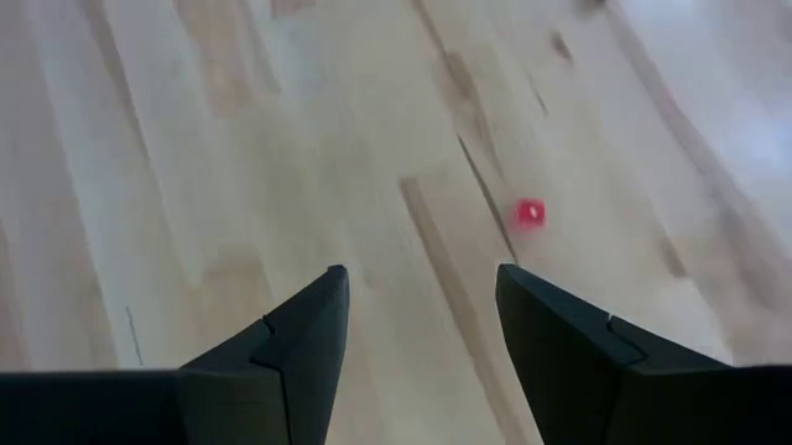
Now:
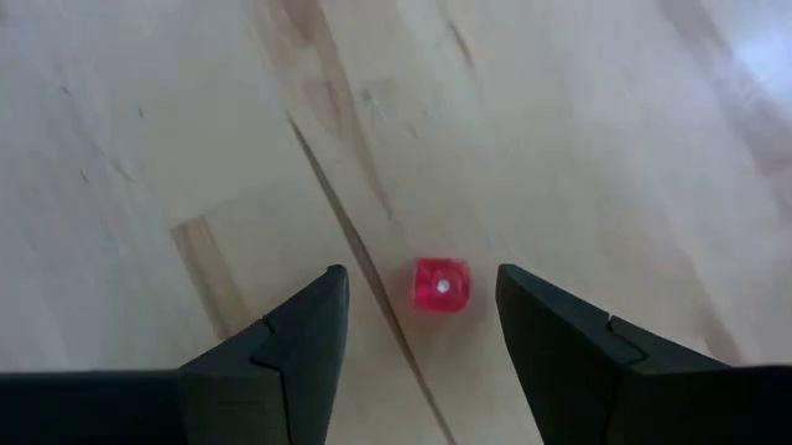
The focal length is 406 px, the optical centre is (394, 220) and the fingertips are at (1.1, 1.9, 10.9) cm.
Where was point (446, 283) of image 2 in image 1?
[536, 210]
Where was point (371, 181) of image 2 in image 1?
[496, 165]
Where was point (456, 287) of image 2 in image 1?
[541, 213]
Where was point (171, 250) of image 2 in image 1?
[399, 197]
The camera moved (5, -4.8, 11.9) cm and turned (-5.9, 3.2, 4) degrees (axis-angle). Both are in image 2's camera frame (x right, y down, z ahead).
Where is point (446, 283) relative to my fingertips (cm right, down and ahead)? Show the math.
Match in image 1: (536, 210)
Lens distortion: small
With the camera's turn undone = (536, 210) rotated by (5.9, -3.2, -4) degrees = (510, 159)
Disparity in y = 159 - 283 = -124 px
Pixels from centre = 159 - 220 = -61 px
Depth = (focal length × move down - pixels from centre × move ahead) / disparity = (406 × (-4.8) - (-61) × 11.9) / (-124) = (-1948.8 - (-725.9)) / (-124) = -1222.9 / (-124) = 9.9 cm
Right of the camera = (x - centre x) × depth / focal length = (446 - 394) × 9.9 / 406 = 1.3 cm
Down from the camera = (y - centre y) × depth / focal length = (283 - 220) × 9.9 / 406 = 1.5 cm
From the fingertips = (right, down, depth) - fingertips = (1.3, 1.5, 9.9) - (1.1, 1.9, 10.9) = (0.2, -0.4, -1.0) cm
Between the fingers? yes
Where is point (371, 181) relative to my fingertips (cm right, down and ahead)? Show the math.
Match in image 1: (496, 165)
Lens distortion: small
With the camera's turn undone = (496, 165) rotated by (5.9, -3.2, -4) degrees = (468, 116)
Disparity in x = 468 - 371 = 97 px
Pixels from centre = 468 - 394 = 74 px
Depth = (focal length × move right - pixels from centre × move ahead) / disparity = (406 × 5 - 74 × 11.9) / 97 = (2030 - 880.6) / 97 = 1149.4 / 97 = 11.8 cm
Right of the camera = (x - centre x) × depth / focal length = (371 - 394) × 11.8 / 406 = -0.7 cm
Down from the camera = (y - centre y) × depth / focal length = (181 - 220) × 11.8 / 406 = -1.1 cm
From the fingertips = (right, down, depth) - fingertips = (-0.7, -1.1, 11.8) - (1.1, 1.9, 10.9) = (-1.8, -3.0, 0.9) cm
Between the fingers? no
